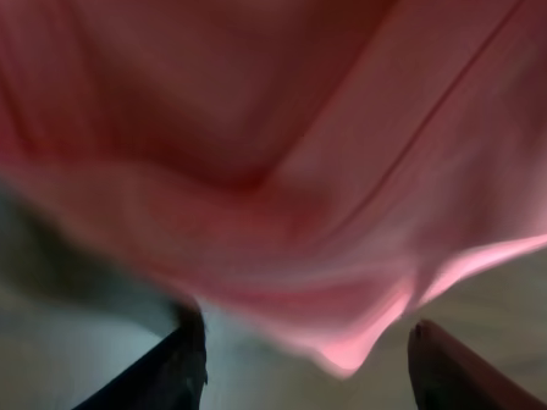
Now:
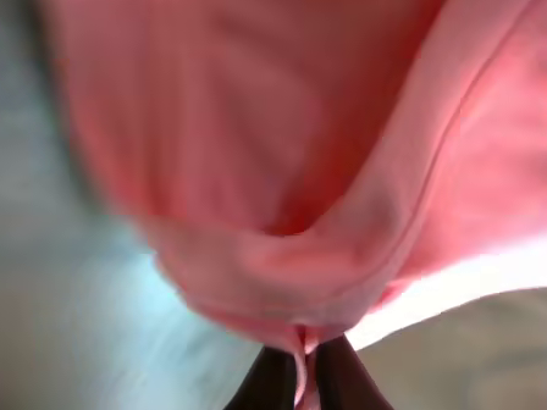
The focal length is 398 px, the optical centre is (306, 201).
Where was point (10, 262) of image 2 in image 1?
out of view
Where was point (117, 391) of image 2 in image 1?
out of view
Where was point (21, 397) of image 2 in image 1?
out of view
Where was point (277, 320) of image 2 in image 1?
moved
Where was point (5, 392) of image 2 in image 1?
out of view
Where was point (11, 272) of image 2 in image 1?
out of view
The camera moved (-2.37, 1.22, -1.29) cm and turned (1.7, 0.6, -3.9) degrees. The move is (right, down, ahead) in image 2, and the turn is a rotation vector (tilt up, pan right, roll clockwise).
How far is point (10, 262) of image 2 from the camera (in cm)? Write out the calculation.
Same point in image 1: out of view, so can't triangulate
Depth by eye ≈ 8.6 cm
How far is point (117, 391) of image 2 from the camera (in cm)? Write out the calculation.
Same point in image 1: out of view, so can't triangulate
Depth by eye ≈ 11.5 cm
